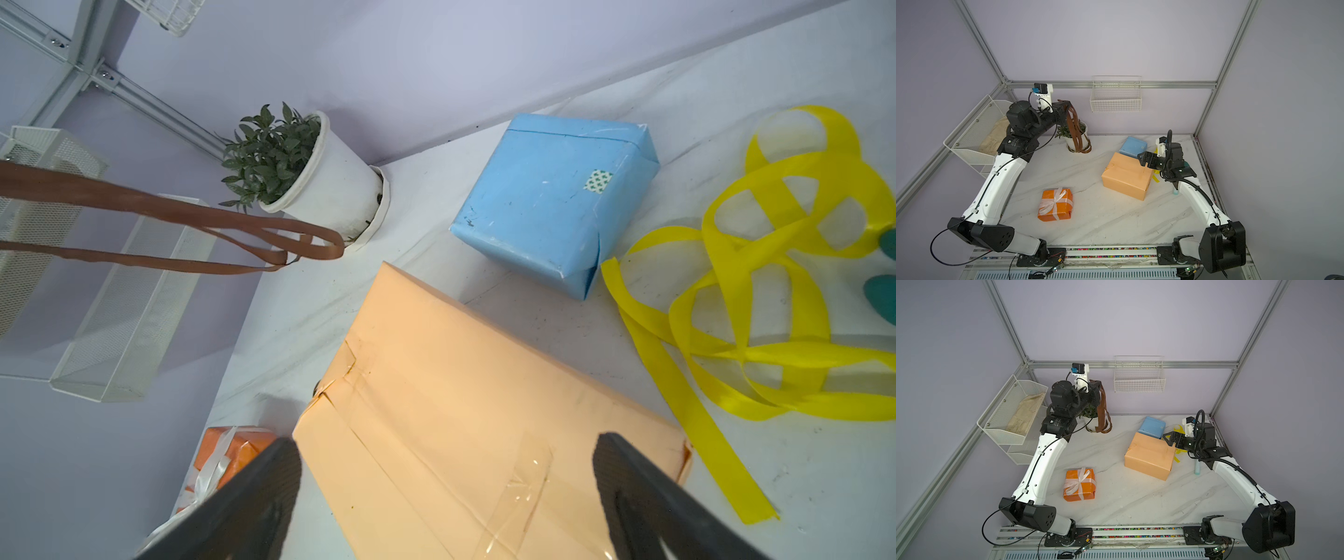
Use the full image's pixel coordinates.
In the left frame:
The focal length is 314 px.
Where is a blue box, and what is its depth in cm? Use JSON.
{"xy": [552, 203], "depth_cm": 26.9}
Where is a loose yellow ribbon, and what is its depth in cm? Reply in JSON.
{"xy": [736, 279], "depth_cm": 22.4}
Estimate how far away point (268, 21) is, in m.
0.430
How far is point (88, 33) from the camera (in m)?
0.485
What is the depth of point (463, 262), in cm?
40.6
